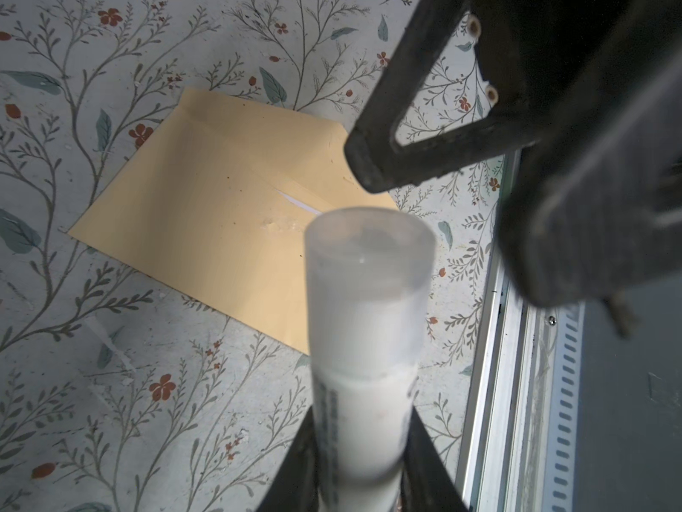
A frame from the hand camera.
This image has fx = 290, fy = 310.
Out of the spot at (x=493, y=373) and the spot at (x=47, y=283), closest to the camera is the spot at (x=47, y=283).
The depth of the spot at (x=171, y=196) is 21 cm.
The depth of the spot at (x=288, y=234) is 23 cm.
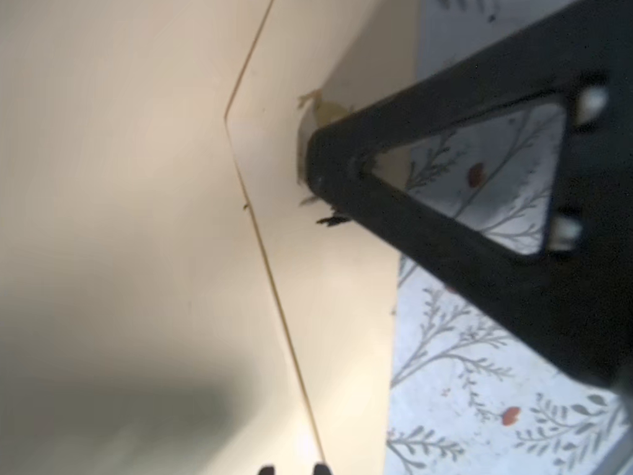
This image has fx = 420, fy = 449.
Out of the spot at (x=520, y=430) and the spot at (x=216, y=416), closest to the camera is the spot at (x=216, y=416).
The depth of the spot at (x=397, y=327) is 14 cm.
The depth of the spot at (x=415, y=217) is 10 cm.
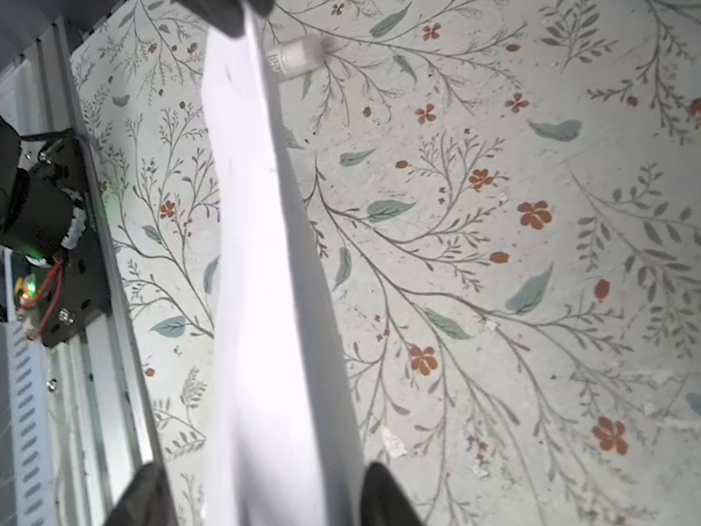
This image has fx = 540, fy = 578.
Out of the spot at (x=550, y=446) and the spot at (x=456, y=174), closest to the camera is the spot at (x=550, y=446).
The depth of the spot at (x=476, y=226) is 33 cm.
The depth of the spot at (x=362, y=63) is 39 cm.
